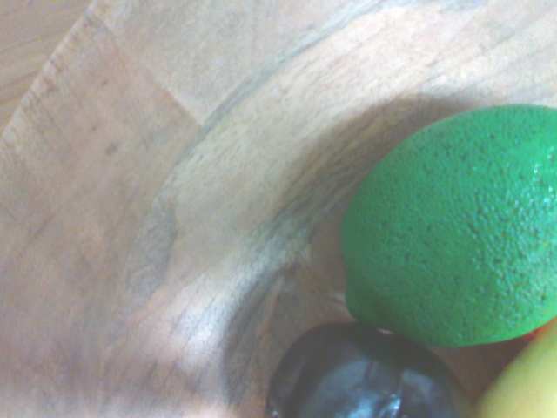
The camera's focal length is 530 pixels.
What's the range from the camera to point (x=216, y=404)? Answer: 162 mm
